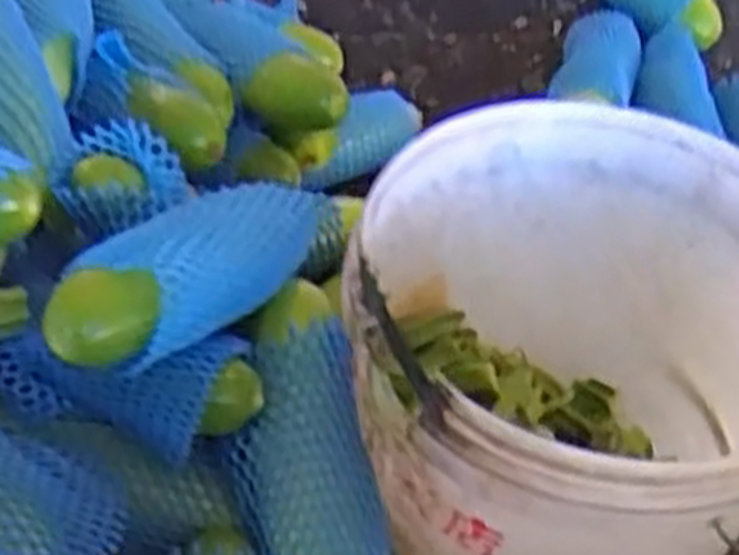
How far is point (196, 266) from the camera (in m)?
0.608
